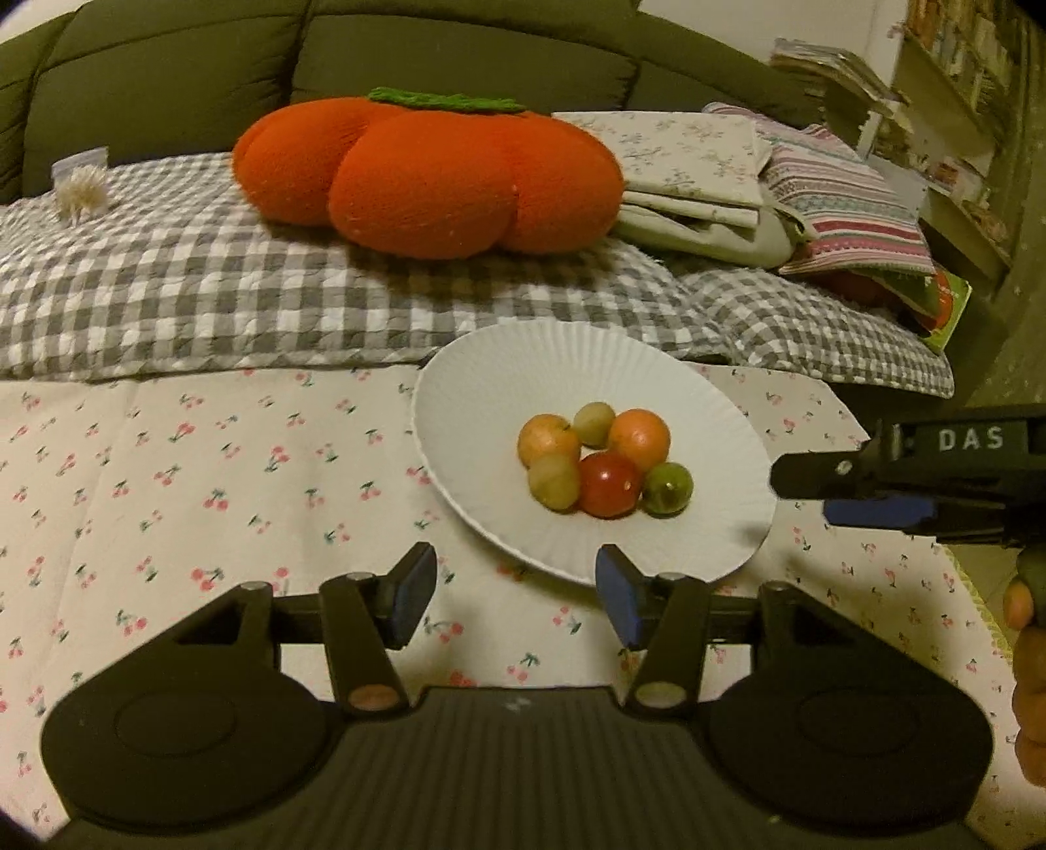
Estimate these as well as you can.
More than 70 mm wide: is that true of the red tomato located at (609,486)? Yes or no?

No

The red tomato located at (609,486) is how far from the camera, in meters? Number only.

0.244

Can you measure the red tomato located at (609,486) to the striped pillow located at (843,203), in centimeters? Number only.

59.4

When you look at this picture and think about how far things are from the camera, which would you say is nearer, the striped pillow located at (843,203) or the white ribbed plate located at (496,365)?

white ribbed plate

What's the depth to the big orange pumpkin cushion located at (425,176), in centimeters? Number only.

27.8

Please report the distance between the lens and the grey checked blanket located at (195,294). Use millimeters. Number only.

273

